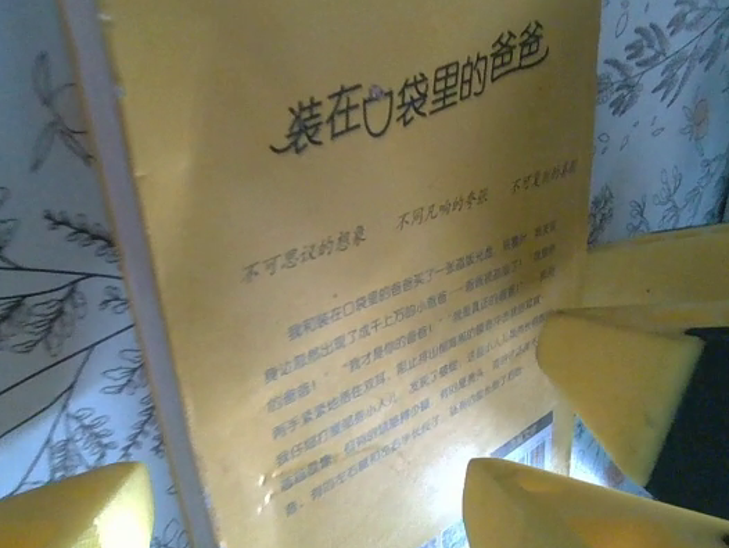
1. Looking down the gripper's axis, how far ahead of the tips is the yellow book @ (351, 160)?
0.042m
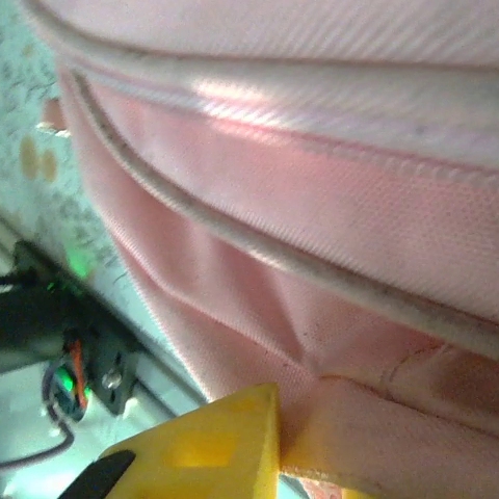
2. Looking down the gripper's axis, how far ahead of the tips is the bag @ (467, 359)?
0.009m
